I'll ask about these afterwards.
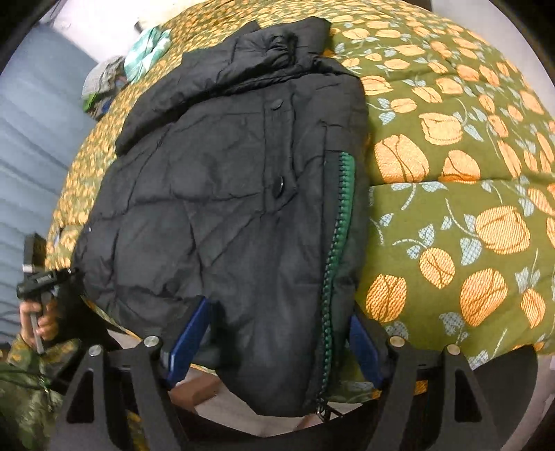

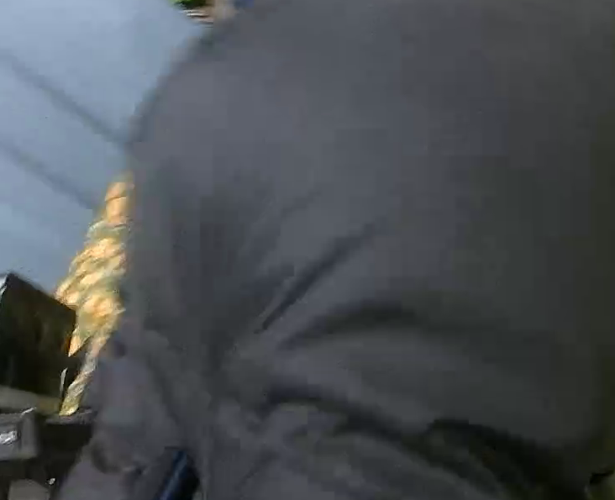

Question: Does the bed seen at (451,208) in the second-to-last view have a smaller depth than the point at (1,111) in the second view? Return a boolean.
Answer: True

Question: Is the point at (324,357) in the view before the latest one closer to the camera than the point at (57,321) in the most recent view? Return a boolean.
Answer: True

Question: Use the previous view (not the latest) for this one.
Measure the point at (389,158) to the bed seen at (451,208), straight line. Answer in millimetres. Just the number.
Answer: 67

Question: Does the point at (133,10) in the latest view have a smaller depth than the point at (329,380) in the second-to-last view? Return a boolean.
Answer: False

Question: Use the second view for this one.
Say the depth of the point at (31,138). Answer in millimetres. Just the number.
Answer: 1684

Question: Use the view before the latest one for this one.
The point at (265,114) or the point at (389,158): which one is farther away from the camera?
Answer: point at (265,114)

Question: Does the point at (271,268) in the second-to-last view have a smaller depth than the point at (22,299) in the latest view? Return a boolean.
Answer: True

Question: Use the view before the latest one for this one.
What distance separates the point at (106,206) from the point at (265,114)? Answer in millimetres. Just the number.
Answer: 275

